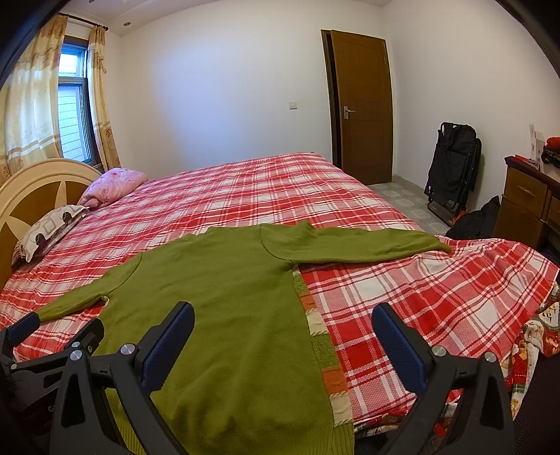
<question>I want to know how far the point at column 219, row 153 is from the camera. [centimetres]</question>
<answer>223 cm.</answer>
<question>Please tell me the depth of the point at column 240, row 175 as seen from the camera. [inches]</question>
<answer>42 in.</answer>
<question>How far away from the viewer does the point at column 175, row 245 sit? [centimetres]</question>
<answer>50 cm.</answer>
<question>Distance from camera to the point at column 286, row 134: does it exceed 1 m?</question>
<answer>Yep.</answer>
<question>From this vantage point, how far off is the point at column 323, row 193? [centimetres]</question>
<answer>71 cm.</answer>
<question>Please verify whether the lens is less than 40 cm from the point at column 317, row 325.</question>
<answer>Yep.</answer>
